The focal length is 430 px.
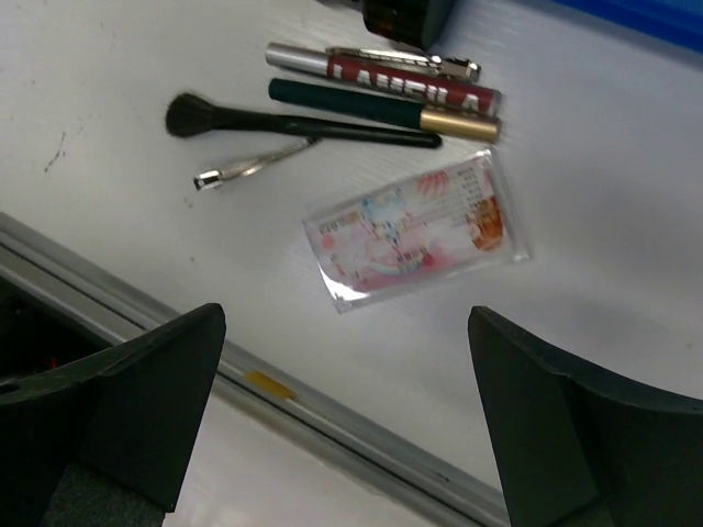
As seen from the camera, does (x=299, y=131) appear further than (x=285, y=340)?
No

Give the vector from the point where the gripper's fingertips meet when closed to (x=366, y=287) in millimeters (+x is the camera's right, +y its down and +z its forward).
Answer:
(9, -3, 109)

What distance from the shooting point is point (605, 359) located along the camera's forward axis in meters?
0.234

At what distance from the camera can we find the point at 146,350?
3.95 inches

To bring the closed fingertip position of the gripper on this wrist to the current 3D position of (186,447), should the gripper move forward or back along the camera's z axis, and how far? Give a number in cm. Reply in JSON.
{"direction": "back", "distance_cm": 2.9}

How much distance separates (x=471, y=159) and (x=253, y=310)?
17.6 cm

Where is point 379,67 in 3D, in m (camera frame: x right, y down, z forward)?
(0.010, -0.102, 0.227)

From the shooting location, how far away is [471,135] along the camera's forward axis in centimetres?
22.4

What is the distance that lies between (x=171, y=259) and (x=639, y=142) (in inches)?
11.77

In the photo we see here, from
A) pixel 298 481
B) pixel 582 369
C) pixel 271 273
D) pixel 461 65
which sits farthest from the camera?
pixel 298 481

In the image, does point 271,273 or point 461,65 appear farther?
point 271,273

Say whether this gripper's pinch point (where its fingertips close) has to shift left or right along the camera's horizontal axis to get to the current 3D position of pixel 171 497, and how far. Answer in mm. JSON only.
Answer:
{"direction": "left", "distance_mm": 44}

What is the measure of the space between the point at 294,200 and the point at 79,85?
0.186 metres

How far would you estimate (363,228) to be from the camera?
249 millimetres

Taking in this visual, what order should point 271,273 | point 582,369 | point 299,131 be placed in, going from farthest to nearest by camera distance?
point 271,273
point 299,131
point 582,369

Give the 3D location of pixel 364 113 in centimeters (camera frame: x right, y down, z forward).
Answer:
(0.2, -8.1, 23.7)

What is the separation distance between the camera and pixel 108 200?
32.0 centimetres

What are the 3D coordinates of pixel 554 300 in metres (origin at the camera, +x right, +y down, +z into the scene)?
(0.106, 0.022, 0.236)

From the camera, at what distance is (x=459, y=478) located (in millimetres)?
279

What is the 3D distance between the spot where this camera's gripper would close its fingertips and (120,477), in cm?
8.0

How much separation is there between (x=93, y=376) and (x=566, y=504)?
94mm

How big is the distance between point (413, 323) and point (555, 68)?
0.517ft

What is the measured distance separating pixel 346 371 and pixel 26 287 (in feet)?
0.916

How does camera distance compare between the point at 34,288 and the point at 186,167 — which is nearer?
the point at 186,167

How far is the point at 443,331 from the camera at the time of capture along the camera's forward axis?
260 mm

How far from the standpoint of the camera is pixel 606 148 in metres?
0.212

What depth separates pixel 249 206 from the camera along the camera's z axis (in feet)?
0.929
